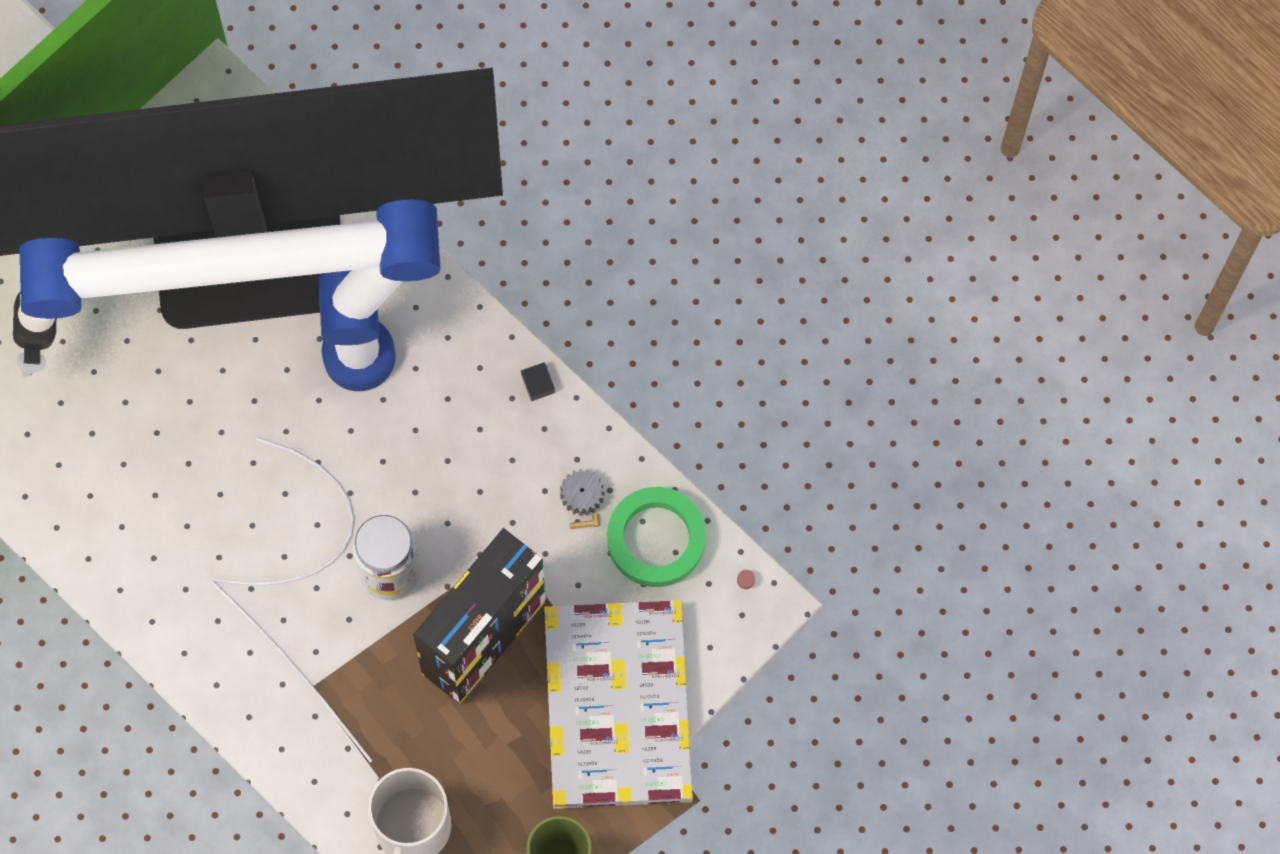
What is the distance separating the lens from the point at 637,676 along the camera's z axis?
4.126 meters

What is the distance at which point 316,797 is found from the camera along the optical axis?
4.110 meters

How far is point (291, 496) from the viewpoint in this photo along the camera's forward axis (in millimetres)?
4209

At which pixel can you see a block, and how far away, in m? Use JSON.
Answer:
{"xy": [537, 381], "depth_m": 4.233}

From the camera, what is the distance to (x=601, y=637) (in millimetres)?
4138

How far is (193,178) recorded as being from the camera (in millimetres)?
4026

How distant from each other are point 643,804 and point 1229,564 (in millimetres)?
1295

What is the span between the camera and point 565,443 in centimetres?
423.0

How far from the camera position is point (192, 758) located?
4994 mm

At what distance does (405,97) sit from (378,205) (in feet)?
1.063

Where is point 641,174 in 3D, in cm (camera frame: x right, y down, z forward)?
(0.2, -36.3, 524.1)

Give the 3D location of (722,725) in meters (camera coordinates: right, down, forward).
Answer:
(0.113, 0.410, 5.014)

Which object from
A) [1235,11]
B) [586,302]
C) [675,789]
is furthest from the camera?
[586,302]

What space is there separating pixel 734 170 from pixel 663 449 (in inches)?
16.94

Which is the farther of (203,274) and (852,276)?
(852,276)

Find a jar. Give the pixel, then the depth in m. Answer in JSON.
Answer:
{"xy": [386, 557], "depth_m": 4.050}

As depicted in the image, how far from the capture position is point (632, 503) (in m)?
4.186

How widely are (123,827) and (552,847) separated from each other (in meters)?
1.068

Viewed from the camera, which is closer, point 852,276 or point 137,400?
point 137,400
